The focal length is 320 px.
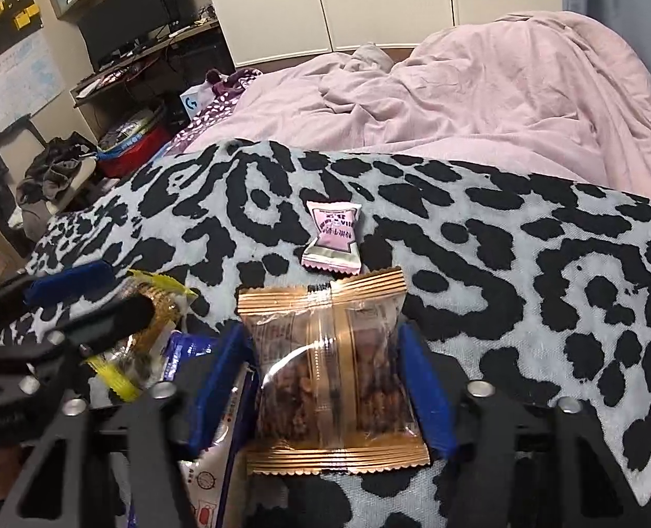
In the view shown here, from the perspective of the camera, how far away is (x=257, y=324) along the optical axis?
0.385 ft

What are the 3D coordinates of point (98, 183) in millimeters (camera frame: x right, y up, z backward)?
(-1230, 420, -1386)

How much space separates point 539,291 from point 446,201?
2.97 inches

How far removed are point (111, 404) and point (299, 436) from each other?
0.113 metres

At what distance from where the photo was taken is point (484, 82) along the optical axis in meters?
0.513

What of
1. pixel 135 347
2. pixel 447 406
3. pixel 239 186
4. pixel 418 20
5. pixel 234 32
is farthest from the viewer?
pixel 234 32

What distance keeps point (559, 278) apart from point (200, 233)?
21.5cm

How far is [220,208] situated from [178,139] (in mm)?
946

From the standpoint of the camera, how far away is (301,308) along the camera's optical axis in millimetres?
119

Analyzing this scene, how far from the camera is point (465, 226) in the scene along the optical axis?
16.2cm

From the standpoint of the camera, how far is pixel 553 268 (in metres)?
0.134

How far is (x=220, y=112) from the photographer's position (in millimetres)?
1007

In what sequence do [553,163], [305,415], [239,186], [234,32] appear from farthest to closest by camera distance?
1. [234,32]
2. [553,163]
3. [239,186]
4. [305,415]

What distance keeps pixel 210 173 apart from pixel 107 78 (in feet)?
5.626

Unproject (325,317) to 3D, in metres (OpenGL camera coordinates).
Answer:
(0.000, -0.019, -0.112)

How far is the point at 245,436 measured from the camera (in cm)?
10.4

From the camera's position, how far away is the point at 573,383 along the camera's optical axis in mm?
100

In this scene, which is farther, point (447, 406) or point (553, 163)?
point (553, 163)

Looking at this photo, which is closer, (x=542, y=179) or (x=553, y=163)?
(x=542, y=179)

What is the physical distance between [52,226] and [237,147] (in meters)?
0.252

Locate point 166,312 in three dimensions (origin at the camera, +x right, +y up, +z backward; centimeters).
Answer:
(-8.2, -2.6, -15.0)

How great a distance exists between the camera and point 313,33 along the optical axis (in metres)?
0.943

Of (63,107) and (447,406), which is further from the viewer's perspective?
(63,107)
